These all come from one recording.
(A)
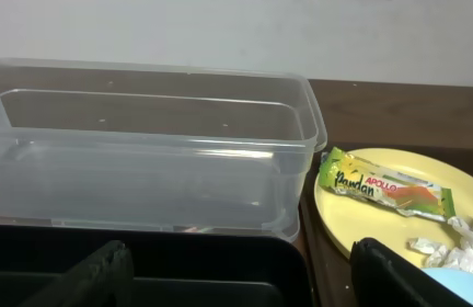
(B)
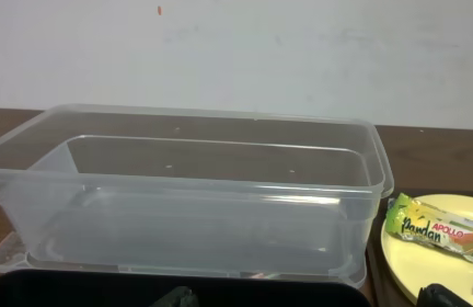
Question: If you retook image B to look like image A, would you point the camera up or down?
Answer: down

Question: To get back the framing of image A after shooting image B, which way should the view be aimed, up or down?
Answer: down

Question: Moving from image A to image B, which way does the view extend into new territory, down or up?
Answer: up

